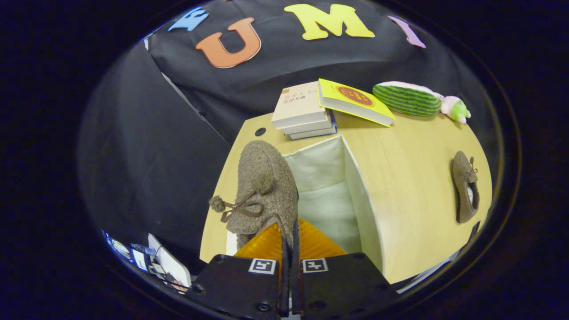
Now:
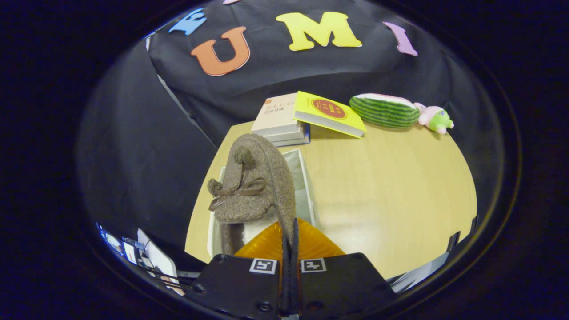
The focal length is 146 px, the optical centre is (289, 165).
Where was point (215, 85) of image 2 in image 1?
[225, 78]
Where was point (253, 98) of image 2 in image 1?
[268, 88]
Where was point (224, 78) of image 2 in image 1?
[234, 70]
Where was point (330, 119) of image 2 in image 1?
[360, 106]
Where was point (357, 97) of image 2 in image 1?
[381, 84]
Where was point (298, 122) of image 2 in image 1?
[326, 110]
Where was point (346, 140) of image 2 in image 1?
[376, 129]
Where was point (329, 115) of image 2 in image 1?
[358, 102]
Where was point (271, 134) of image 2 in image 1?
[295, 124]
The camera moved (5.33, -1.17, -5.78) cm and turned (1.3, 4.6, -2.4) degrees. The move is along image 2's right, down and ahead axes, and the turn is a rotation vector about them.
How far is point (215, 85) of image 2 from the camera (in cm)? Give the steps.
Match in image 1: (225, 78)
Lens distortion: too large to triangulate
Depth ≈ 61.3 cm
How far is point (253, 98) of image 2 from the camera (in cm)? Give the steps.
Match in image 1: (268, 88)
Lens distortion: too large to triangulate
Depth ≈ 69.1 cm
